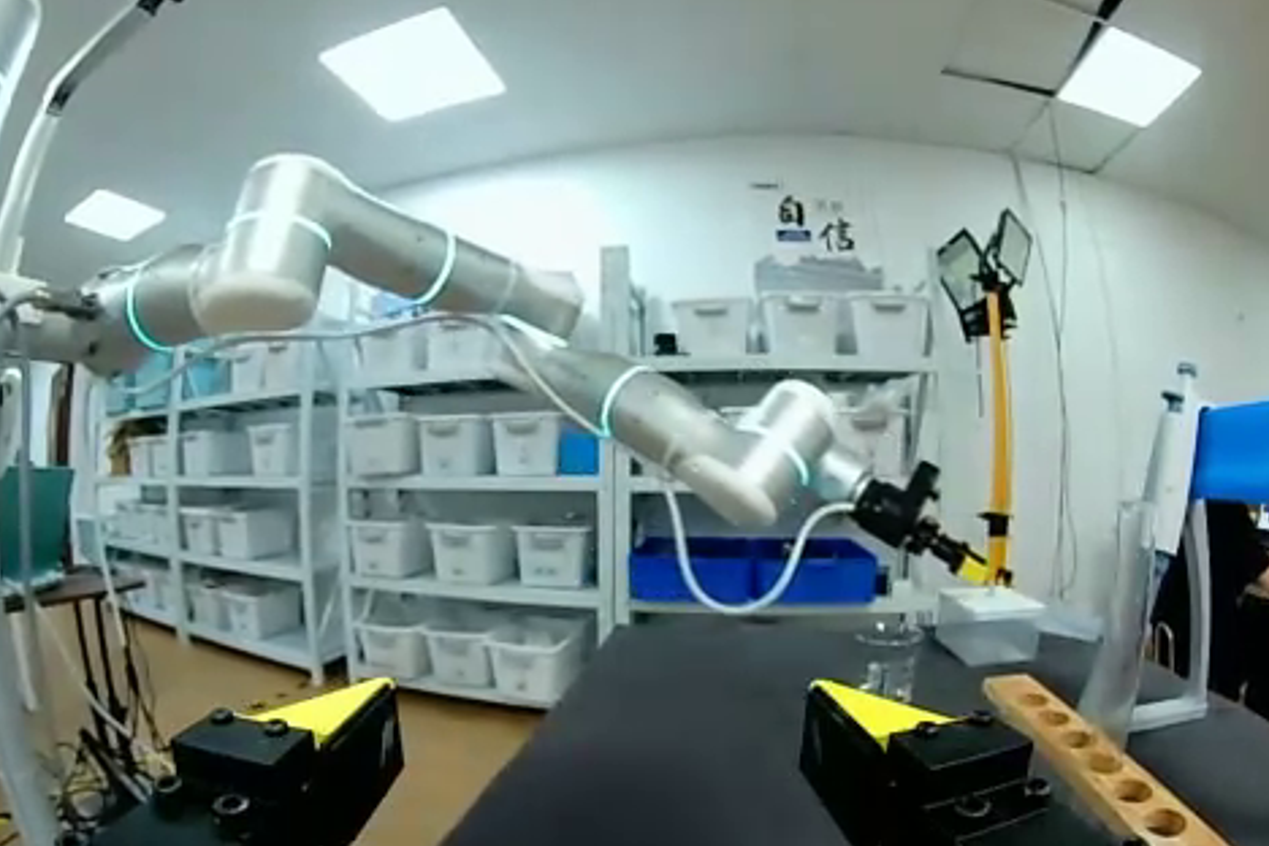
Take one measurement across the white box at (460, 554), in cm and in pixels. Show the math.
Actual size ≈ 32.4 cm
Edges: (432, 554), (513, 554)
Size in pixels = 513 - 432 = 81 px
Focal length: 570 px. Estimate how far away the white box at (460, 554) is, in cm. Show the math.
Depth = focal length * actual size / size in pixels = 570 * 32.4 / 81 = 228.0 cm
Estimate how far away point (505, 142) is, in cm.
248.7
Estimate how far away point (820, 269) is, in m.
2.29
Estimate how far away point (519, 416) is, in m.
2.12
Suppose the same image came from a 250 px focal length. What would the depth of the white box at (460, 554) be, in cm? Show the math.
Depth = focal length * actual size / size in pixels = 250 * 32.4 / 81 = 100.0 cm
